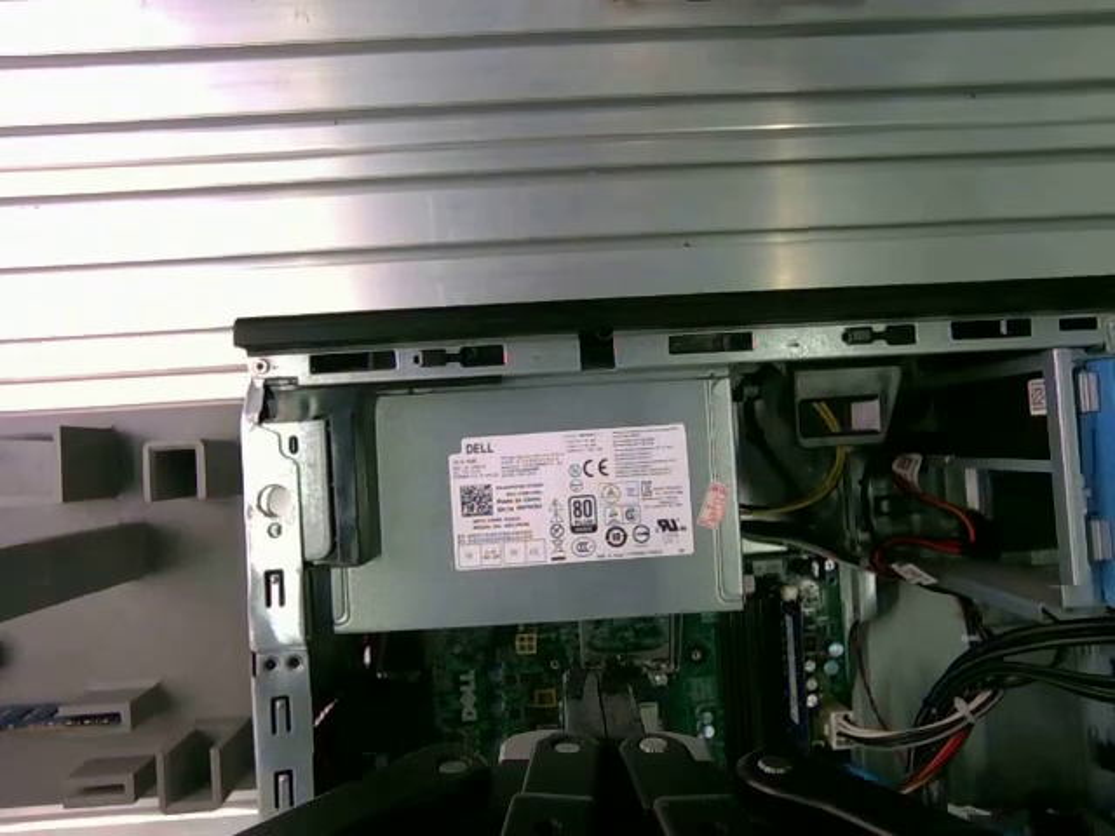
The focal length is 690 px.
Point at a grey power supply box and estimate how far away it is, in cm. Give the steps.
Pixel: (544, 500)
Endpoints: (379, 509), (734, 488)
Size in the image = √((734 - 379)² + (509 - 488)²) = 356 px
Physical size ≈ 11.6 cm
Depth = focal length · physical size / size in the image = 690 · 11.6 / 356 = 22.5 cm
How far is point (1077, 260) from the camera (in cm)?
39.3
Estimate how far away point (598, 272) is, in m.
0.387
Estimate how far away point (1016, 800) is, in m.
0.384
